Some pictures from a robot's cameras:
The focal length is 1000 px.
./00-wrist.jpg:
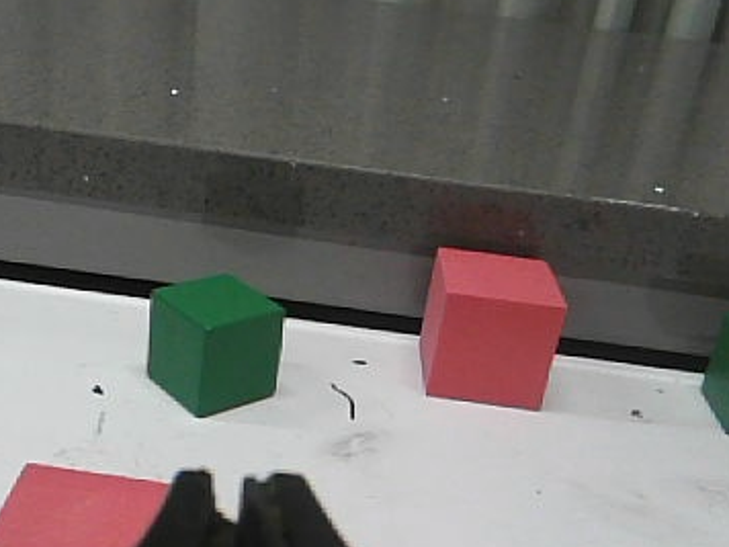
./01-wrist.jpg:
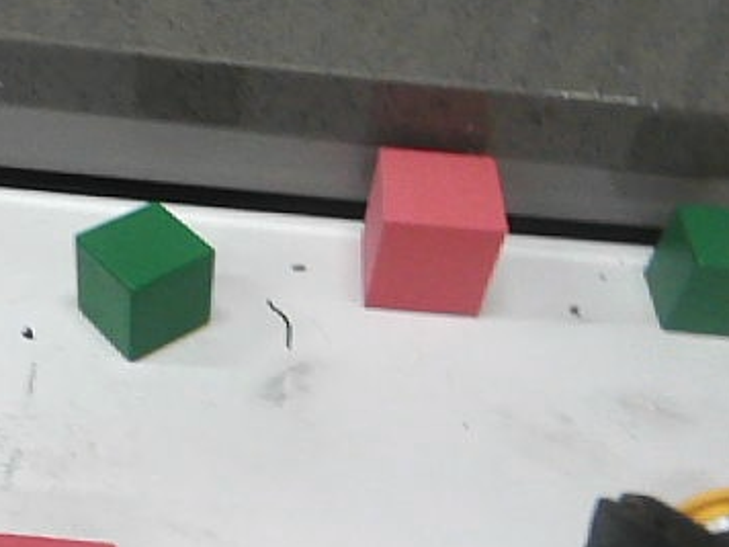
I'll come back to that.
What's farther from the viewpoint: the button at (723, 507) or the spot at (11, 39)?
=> spot at (11, 39)
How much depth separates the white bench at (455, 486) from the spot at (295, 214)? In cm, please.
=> 12.6
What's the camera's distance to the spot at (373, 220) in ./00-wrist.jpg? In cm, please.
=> 57.2
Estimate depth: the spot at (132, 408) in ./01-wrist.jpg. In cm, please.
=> 44.8
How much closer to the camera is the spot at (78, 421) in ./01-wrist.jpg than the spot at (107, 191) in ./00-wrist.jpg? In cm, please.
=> 12.8
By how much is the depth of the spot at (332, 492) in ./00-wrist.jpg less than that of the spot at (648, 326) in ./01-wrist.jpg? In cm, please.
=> 10.5
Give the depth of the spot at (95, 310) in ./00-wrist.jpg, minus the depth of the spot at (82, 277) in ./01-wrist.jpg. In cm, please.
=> 9.4
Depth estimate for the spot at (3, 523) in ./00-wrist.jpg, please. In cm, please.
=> 29.3
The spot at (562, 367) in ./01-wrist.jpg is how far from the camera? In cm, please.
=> 51.0
